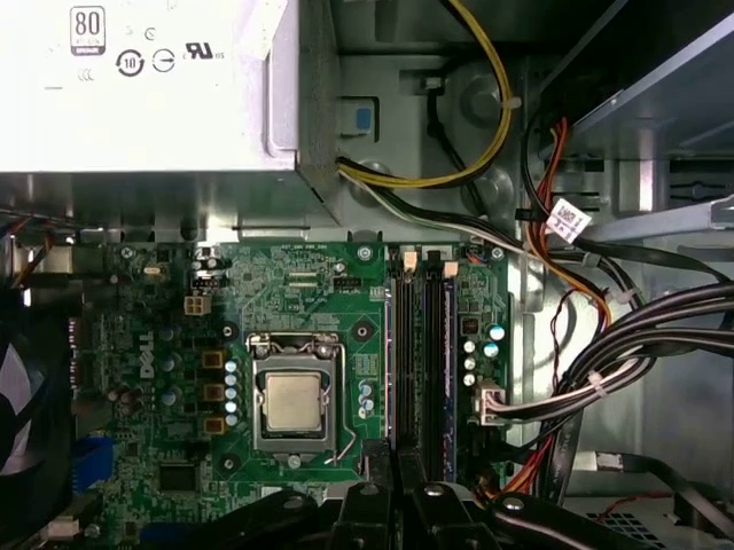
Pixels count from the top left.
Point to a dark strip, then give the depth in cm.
(401,366), 24.5 centimetres
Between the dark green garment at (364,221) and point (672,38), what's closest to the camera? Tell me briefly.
I don't see a dark green garment.
